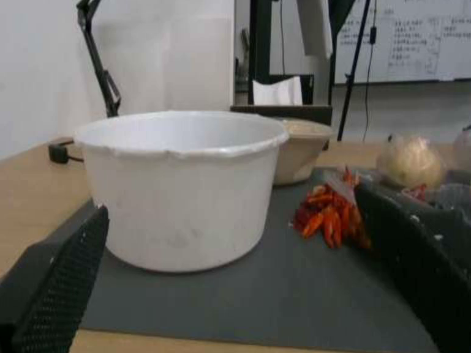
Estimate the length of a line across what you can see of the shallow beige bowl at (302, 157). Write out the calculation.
Physical size ≈ 10.5 cm
Edges: (299, 181), (308, 121)
Size in pixels = √((308 − 299)² + (181 − 121)²) = 61 px
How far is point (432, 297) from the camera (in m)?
0.080
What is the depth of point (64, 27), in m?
0.781
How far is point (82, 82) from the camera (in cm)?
80.9
